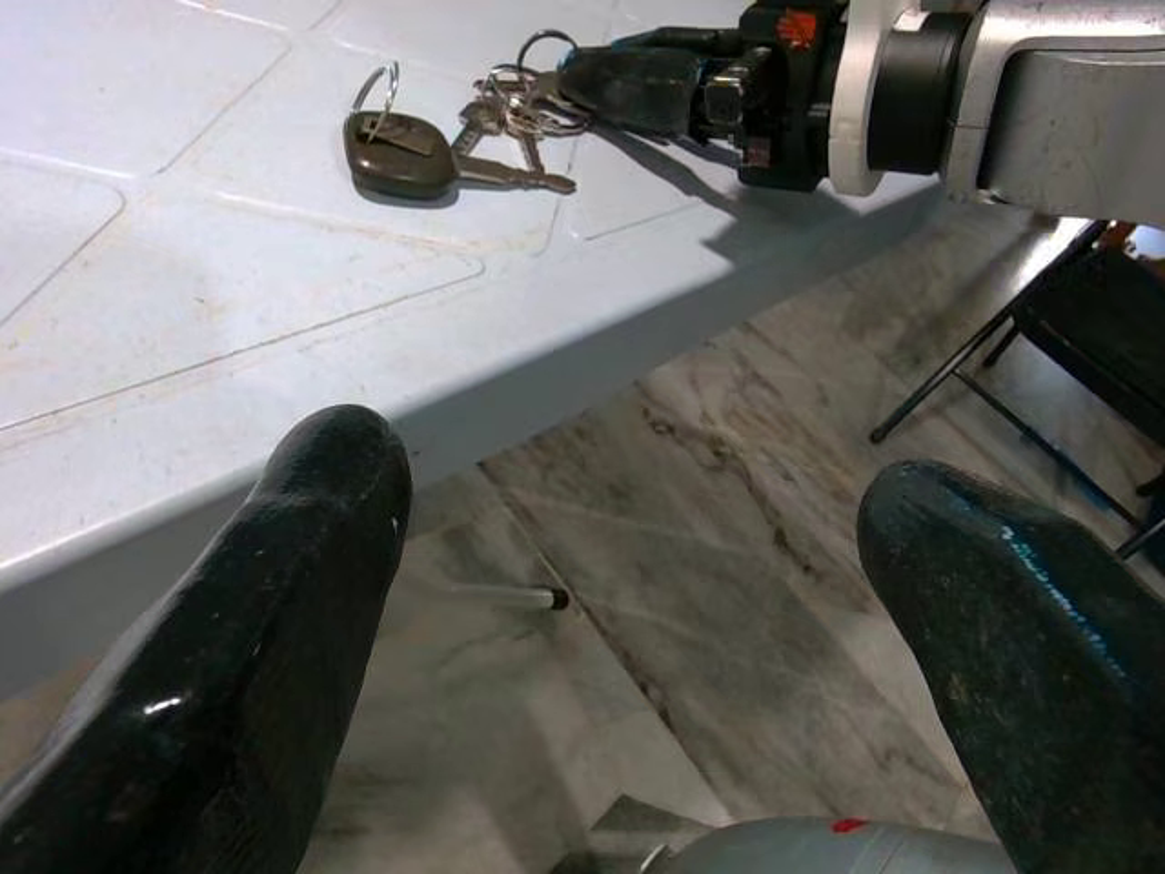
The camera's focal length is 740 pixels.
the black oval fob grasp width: 31 millimeters
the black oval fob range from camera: 222 millimeters
